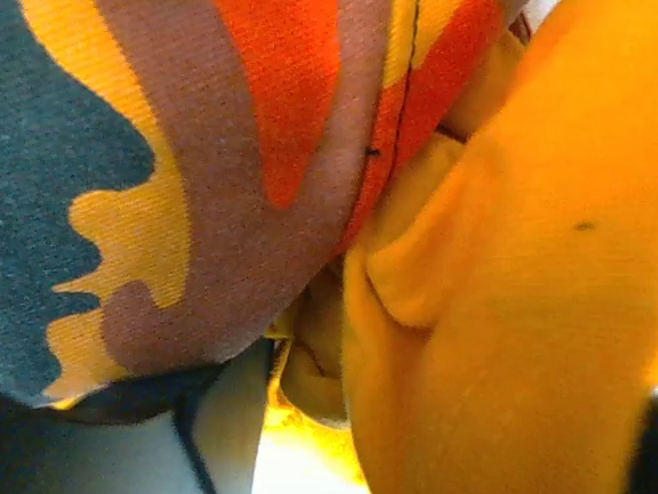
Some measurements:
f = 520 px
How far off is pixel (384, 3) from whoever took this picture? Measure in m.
The camera is 0.068 m from pixel (384, 3).
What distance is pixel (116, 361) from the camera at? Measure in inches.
About 3.0 in from the camera.
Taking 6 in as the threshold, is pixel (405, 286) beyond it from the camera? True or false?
False.
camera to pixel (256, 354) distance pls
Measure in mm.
98 mm.
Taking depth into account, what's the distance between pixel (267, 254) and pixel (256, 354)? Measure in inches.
About 1.1 in apart.
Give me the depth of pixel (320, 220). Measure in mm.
Roughly 79 mm from the viewpoint.
